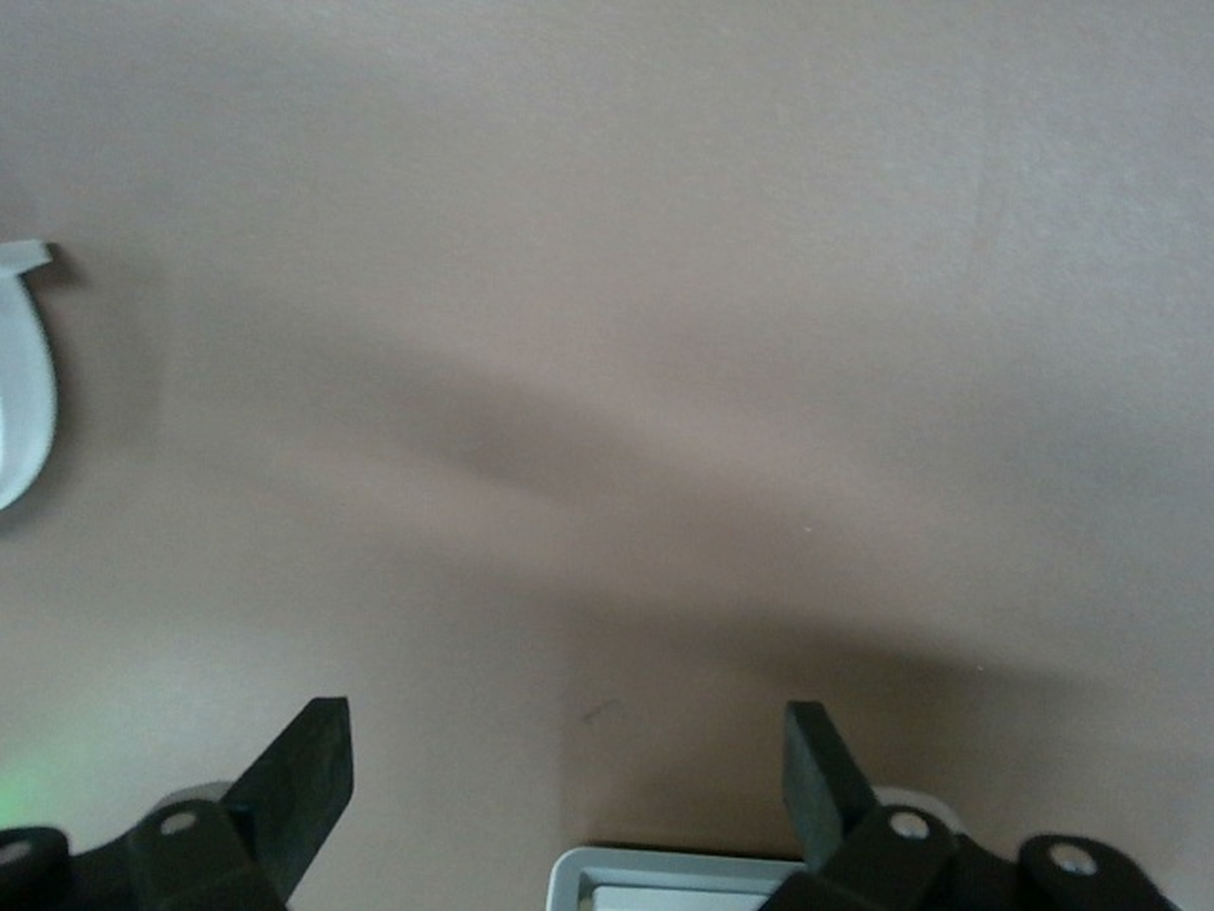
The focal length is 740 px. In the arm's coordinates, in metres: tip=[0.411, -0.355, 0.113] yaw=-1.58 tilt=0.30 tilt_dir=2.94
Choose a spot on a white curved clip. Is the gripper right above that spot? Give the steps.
White curved clip: pixel (27, 371)
Where the gripper would land: (603, 511)
Error right in the picture ≈ -0.202 m
Error up in the picture ≈ 0.057 m
Picture right, in the arm's axes = (cos(yaw), sin(yaw)) = (cos(-1.58), sin(-1.58)) = (-0.009, -1.000)
Picture up, in the arm's axes = (-sin(yaw), cos(yaw)) = (1.000, -0.009)
Move = error right × picture right + error up × picture up = -0.202 × (-0.009, -1.000) + 0.057 × (1.000, -0.009) = (0.059, 0.201) m
Goal = tip + move = (0.411, -0.355) + (0.059, 0.201) = (0.470, -0.154) m
Distance to move = √(0.059² + 0.201²) = 0.209 m
Lined up (within 0.02 m)? 0.209 ≥ 0.02, so no
